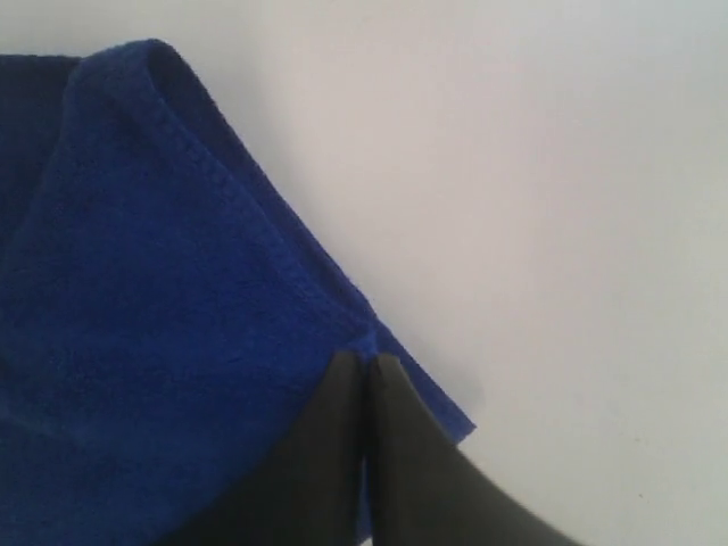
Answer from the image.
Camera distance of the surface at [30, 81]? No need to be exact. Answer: 180 mm
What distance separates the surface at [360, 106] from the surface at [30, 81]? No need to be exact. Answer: 107 mm
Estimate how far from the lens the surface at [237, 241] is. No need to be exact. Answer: 173 mm
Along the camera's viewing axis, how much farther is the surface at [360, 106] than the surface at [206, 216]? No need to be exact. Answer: 30 mm
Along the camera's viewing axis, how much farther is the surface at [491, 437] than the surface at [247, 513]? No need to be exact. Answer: 139 mm
